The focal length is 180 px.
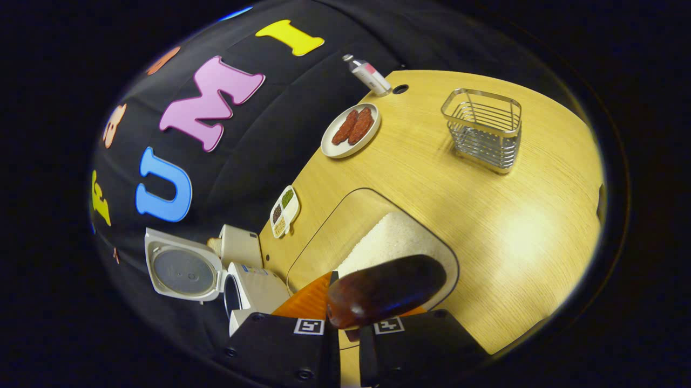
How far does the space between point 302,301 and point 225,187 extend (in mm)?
667

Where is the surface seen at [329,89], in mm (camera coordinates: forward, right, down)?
(581, -73, -506)

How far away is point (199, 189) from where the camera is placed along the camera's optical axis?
49.7 centimetres

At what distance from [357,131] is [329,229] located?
0.302 m

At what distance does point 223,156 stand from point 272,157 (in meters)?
0.200

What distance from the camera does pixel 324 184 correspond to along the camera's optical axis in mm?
476

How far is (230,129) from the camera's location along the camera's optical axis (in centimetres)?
47.9

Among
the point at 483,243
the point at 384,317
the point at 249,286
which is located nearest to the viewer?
the point at 384,317

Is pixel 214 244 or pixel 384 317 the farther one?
pixel 214 244

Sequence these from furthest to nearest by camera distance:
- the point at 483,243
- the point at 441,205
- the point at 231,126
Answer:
the point at 231,126
the point at 441,205
the point at 483,243

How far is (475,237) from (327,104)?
0.703 metres

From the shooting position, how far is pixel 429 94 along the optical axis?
0.333 meters

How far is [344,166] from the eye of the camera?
1.456 feet

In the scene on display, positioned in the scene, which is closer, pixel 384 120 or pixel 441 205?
pixel 441 205

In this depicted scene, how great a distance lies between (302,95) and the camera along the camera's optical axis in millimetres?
546

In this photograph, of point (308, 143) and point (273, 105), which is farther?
point (308, 143)

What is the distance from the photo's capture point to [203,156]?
0.463 meters

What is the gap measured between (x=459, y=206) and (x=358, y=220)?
19.2cm

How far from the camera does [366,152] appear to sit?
0.409 m

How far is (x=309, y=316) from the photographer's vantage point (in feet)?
0.235

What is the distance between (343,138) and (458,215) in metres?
0.389

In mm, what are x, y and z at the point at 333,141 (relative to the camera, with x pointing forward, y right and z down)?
(510, -41, -199)

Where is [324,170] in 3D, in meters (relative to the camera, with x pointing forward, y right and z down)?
(0.506, -0.067, -0.093)
